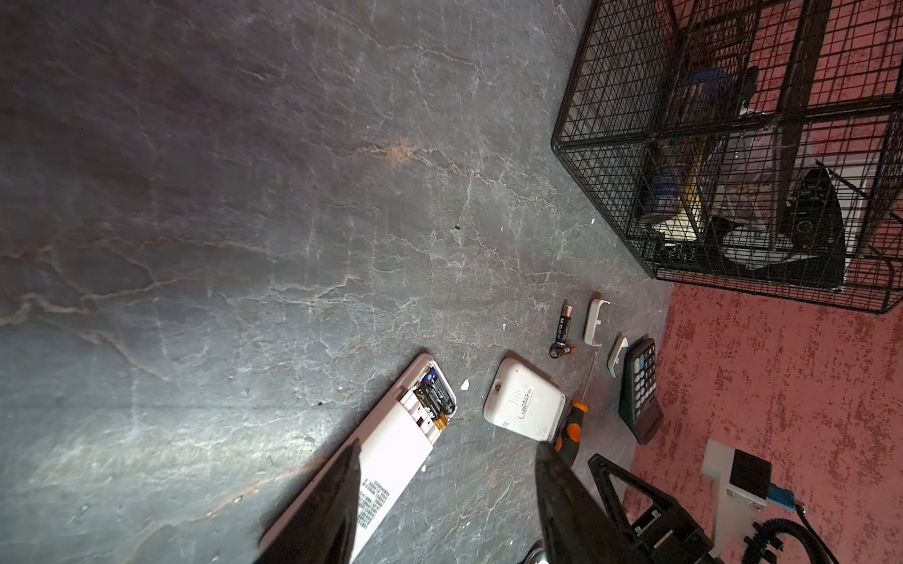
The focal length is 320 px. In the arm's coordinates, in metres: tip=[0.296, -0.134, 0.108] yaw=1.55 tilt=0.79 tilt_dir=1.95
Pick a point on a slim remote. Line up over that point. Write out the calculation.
Slim remote: at (388, 442)
Going straight down, the gripper lands at: (313, 357)
Gap right in the image ≈ 0.033 m
Gap up in the image ≈ -0.054 m
Image right, in the arm's axes = (cos(yaw), sin(yaw)) = (cos(1.55), sin(1.55)) = (0.021, 1.000)
Image up, in the arm's axes = (-sin(yaw), cos(yaw)) = (-1.000, 0.021)
Move = gap right × image right + gap up × image up = 0.033 × (0.021, 1.000) + (-0.054) × (-1.000, 0.021) = (0.055, 0.032) m
New position = tip + move = (0.296, -0.134) + (0.055, 0.032) = (0.351, -0.102) m
Length of the move = √(0.055² + 0.032²) = 0.064 m
Lined up before moving (within 0.02 m)? 0.064 ≥ 0.02, so no
